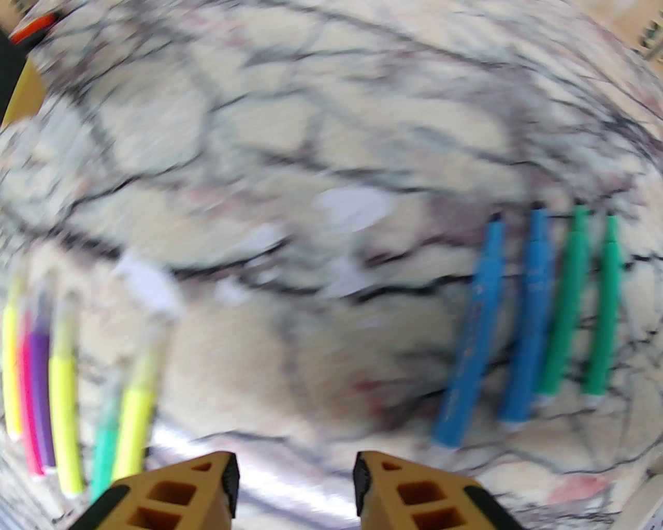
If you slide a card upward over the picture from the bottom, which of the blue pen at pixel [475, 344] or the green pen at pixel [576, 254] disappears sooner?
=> The blue pen
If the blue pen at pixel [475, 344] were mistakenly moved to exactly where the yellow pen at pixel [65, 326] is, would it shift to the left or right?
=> Left
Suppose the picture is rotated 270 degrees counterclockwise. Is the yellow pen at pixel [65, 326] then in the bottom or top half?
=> Top
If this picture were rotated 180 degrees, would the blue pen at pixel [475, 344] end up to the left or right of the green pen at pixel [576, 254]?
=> Right
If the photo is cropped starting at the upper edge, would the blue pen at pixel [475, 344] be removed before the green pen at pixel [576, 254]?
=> No
